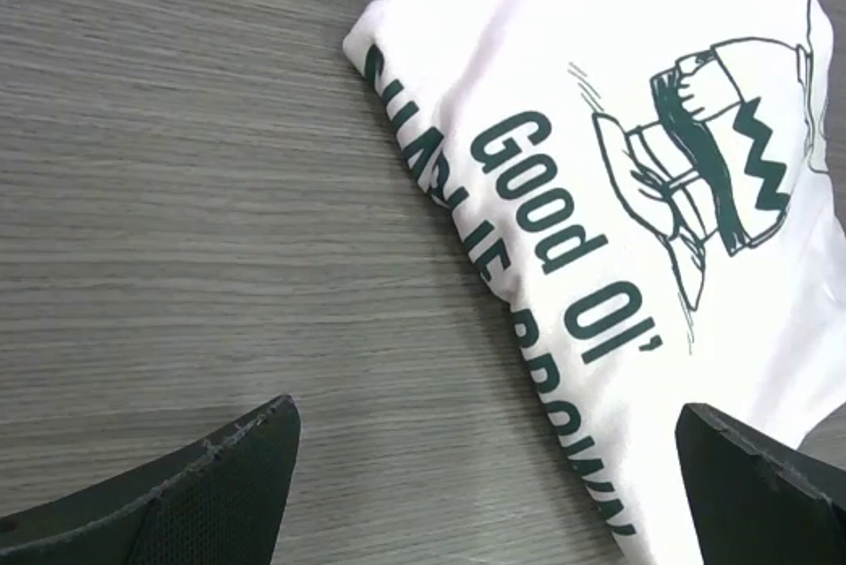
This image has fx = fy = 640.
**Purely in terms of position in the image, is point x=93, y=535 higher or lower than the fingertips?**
lower

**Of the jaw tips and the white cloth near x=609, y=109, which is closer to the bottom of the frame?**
the jaw tips

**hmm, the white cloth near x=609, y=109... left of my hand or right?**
right

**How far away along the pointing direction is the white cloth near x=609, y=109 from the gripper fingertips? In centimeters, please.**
13.3

